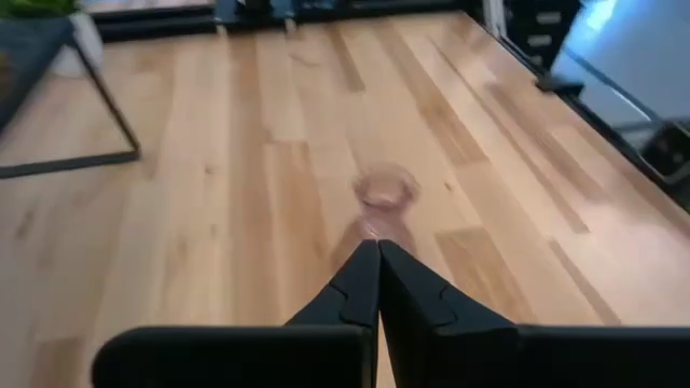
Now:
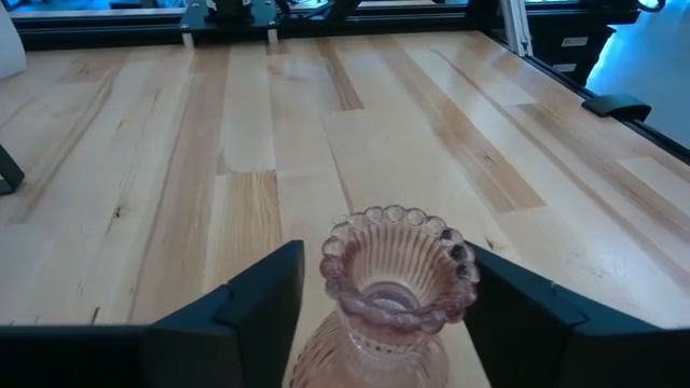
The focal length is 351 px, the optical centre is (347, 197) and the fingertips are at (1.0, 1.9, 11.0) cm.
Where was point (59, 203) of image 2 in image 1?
[169, 165]
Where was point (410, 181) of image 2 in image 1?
[399, 147]
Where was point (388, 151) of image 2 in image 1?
[384, 125]
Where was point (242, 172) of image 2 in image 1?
[283, 142]
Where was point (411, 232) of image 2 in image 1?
[394, 178]
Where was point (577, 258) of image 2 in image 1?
[503, 198]
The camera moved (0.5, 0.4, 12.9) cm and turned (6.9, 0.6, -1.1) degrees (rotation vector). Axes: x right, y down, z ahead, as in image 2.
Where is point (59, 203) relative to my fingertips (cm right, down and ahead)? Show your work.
In image 1: (169, 165)
Lens distortion: small
With the camera's turn undone = (169, 165) rotated by (-6.9, -0.6, 1.1) degrees = (165, 204)
Shift in x = 165 - 59 = 106 px
Pixels from centre = 165 - 347 = -182 px
Depth = (focal length * move right - pixels from centre * move ahead) / shift = (351 * 0.5 - (-182) * 12.9) / 106 = (175.5 - (-2347.8)) / 106 = 2523.3 / 106 = 23.8 cm
Right of the camera ~ -19.8 cm
Down from the camera ~ 0.4 cm
Offset = (right, down, depth) - fingertips = (-19.8, 0.4, 23.8) - (1.0, 1.9, 11.0) = (-20.8, -1.5, 12.8) cm
Between the fingers? no
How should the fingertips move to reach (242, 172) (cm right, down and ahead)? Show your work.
In image 1: (283, 142)
Lens distortion: small
With the camera's turn undone = (283, 142) rotated by (-6.9, -0.6, 1.1) degrees = (281, 183)
Shift in x = 281 - 242 = 39 px
Pixels from centre = 281 - 347 = -66 px
Depth = (focal length * move right - pixels from centre * move ahead) / shift = (351 * 0.5 - (-66) * 12.9) / 39 = (175.5 - (-851.4)) / 39 = 1026.9 / 39 = 26.3 cm
Right of the camera = (x - centre x) * depth / focal length = (242 - 347) * 26.3 / 351 = -7.9 cm
Down from the camera = (y - centre y) * depth / focal length = (172 - 197) * 26.3 / 351 = -1.9 cm
Offset = (right, down, depth) - fingertips = (-7.9, -1.9, 26.3) - (1.0, 1.9, 11.0) = (-8.9, -3.8, 15.3) cm
Between the fingers? no
